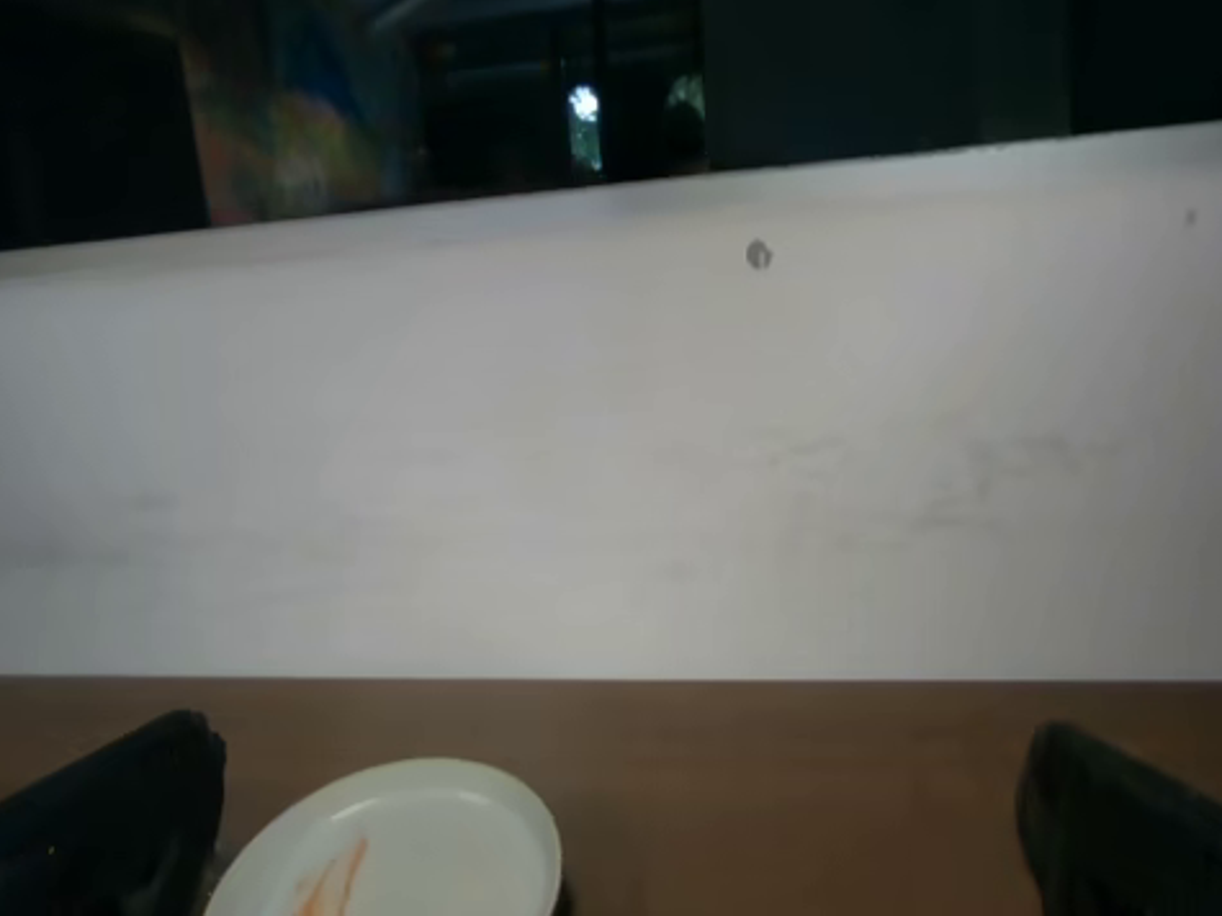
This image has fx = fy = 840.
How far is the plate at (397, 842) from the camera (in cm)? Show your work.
Real size ≈ 17.6 cm
Edges: (258, 836), (559, 836)
Apparent size = 559 − 258 = 301 px
Depth = focal length × real size ÷ apparent size = 840 × 17.6 ÷ 301 = 49.1 cm
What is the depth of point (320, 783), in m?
0.588
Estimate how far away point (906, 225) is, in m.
0.570
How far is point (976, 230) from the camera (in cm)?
56.4
